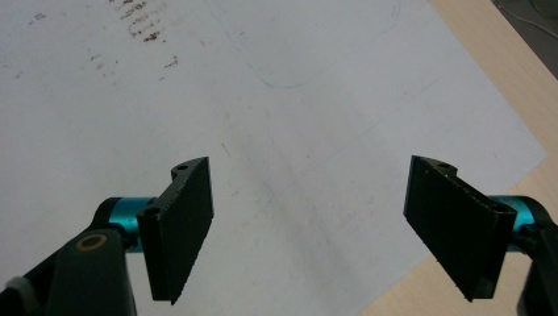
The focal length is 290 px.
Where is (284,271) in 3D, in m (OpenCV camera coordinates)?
(0.005, 0.097, 0.243)

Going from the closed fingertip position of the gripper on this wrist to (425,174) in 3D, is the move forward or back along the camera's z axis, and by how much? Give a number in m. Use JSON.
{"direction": "back", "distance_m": 0.021}

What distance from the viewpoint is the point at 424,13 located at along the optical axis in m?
0.301

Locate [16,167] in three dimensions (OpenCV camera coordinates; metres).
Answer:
(-0.221, 0.009, 0.239)

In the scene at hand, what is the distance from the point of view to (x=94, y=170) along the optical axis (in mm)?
244

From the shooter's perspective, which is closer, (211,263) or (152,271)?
(152,271)

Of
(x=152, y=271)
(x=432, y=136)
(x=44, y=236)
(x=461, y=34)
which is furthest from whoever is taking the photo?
(x=461, y=34)

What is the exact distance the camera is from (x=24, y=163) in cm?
24.0

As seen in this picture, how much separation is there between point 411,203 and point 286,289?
171 mm

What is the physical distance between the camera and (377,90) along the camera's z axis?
280 mm

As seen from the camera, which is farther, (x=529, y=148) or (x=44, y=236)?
(x=529, y=148)

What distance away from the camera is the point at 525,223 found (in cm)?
7.1

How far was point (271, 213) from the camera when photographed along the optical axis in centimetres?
25.1

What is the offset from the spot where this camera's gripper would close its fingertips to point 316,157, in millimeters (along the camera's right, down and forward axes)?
(26, -7, 151)

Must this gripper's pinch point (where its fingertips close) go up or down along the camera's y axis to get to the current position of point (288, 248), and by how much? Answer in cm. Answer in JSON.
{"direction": "down", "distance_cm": 7.2}

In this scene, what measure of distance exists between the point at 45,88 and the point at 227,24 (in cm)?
17.4

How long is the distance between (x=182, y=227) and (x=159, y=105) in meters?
0.211

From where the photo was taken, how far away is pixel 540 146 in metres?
0.286

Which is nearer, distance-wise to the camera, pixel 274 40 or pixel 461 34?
pixel 274 40

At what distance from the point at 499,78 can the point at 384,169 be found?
0.576ft

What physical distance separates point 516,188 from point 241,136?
272 mm

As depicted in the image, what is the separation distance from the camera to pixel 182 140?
25.5 centimetres

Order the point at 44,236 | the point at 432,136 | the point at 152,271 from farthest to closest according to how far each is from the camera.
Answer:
the point at 432,136, the point at 44,236, the point at 152,271

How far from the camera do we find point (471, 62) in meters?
0.296

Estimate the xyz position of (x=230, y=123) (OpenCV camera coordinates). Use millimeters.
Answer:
(-43, -32, 262)

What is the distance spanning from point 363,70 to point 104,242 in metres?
0.274

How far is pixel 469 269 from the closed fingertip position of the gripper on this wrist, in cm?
6.0
